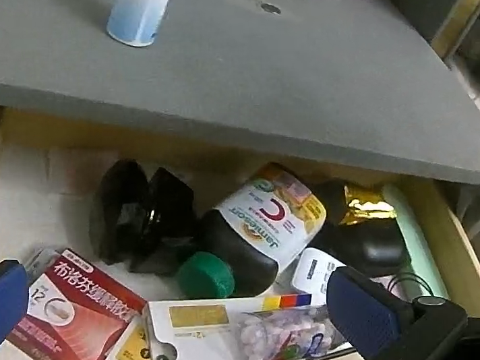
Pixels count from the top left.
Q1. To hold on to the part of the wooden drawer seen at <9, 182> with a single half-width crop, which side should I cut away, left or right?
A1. right

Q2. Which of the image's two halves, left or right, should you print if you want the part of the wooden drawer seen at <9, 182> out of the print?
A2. right

